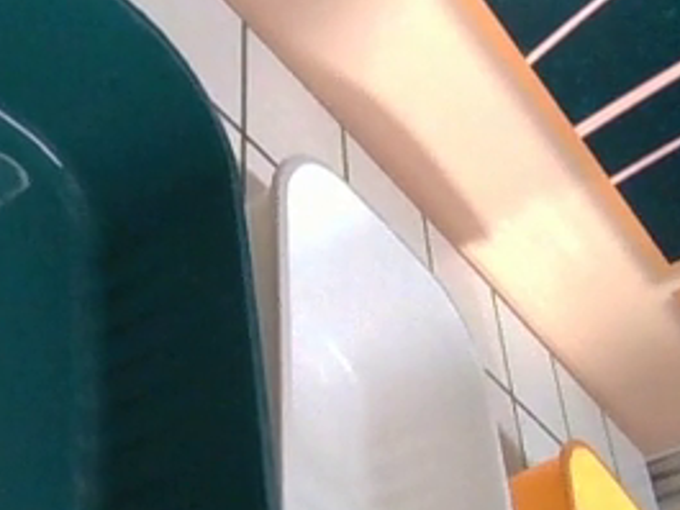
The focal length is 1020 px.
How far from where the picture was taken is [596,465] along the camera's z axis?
1.867ft

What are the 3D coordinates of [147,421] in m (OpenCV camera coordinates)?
(-0.061, 0.053, 0.315)

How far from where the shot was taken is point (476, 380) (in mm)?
504

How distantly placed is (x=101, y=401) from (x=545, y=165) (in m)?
0.45

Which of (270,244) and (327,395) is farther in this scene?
(327,395)

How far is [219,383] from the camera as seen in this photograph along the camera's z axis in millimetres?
307

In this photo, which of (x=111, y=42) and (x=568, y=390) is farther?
(x=568, y=390)

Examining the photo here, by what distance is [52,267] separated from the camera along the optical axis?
13.49 inches

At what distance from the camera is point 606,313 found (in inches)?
32.72

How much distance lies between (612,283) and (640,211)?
75 mm

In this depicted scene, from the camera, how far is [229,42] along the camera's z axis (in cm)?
56.6

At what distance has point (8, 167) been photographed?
34.5cm

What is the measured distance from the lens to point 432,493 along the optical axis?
1.600 ft

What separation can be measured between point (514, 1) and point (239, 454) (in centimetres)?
40.5

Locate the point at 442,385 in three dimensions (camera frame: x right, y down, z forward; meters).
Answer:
(0.050, 0.065, 0.511)

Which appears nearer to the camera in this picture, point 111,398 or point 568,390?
point 111,398

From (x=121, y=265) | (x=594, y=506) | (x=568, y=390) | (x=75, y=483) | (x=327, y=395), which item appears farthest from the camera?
(x=568, y=390)

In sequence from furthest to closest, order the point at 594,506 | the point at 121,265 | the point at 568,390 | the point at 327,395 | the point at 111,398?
the point at 568,390
the point at 594,506
the point at 327,395
the point at 121,265
the point at 111,398

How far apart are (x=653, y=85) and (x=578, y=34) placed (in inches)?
2.65

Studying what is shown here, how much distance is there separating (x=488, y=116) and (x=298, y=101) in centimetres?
13.4

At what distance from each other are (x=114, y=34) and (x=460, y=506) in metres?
0.27

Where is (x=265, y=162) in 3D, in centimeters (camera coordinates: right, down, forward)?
(-4.0, -4.8, 53.7)

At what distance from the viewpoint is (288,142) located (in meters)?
0.57
